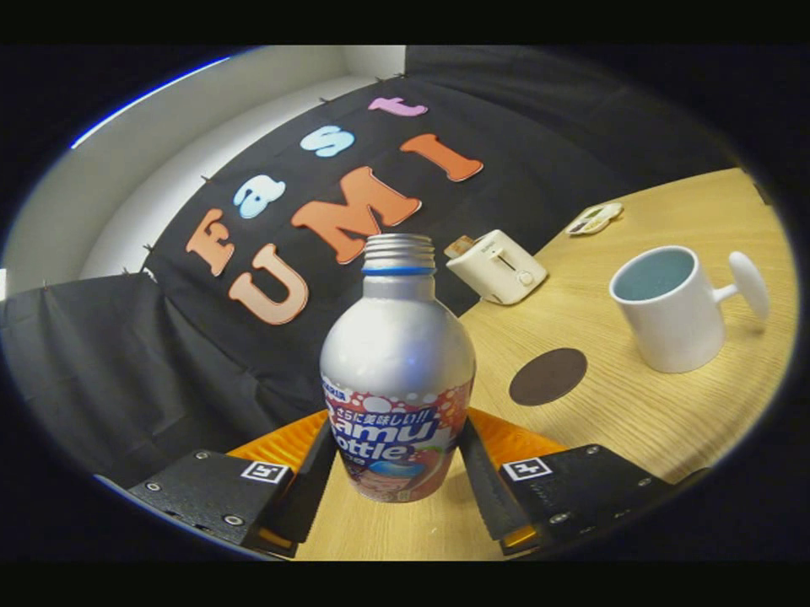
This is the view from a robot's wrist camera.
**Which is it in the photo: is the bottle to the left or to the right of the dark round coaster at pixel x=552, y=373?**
left

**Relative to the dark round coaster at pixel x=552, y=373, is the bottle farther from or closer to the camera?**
closer

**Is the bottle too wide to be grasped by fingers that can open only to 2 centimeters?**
yep

